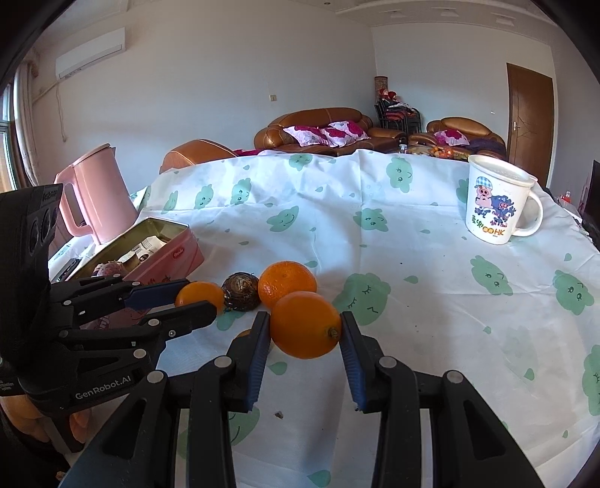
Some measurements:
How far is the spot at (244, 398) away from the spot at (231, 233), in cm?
I'd say 27.1 centimetres.
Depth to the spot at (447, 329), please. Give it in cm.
Roughly 14.9 centimetres from the viewpoint.
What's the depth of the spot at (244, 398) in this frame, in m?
It's about 0.064 metres away.
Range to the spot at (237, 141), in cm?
It's roughly 238.7 centimetres from the lens.
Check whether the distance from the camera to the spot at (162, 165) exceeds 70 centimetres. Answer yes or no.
Yes.
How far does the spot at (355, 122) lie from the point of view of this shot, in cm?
Depth: 295.2 centimetres.
